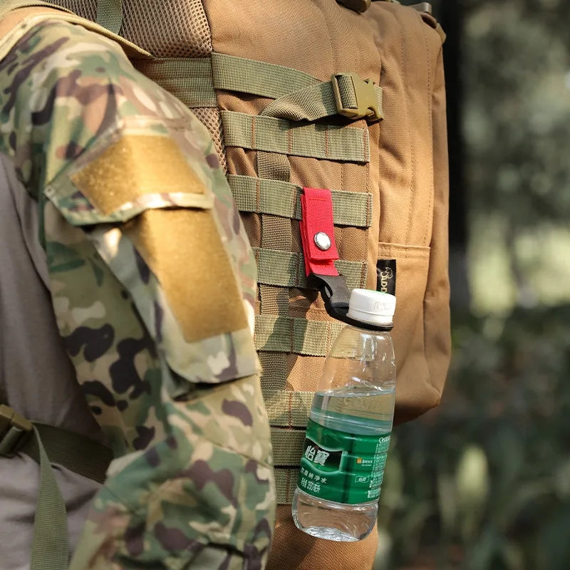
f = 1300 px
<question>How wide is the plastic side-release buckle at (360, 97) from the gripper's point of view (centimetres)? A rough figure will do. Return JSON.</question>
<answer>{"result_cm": 3}</answer>
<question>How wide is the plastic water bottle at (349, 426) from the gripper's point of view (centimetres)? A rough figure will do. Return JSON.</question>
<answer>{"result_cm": 6}</answer>
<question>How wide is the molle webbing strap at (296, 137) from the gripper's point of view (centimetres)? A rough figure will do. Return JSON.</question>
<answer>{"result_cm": 2}</answer>
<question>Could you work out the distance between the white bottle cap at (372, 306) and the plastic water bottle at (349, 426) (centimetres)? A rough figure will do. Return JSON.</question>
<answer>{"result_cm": 8}</answer>
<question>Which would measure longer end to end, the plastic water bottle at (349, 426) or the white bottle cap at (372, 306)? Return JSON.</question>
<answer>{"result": "plastic water bottle"}</answer>
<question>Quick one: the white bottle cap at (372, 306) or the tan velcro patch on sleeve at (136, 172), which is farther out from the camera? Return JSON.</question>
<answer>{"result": "white bottle cap"}</answer>
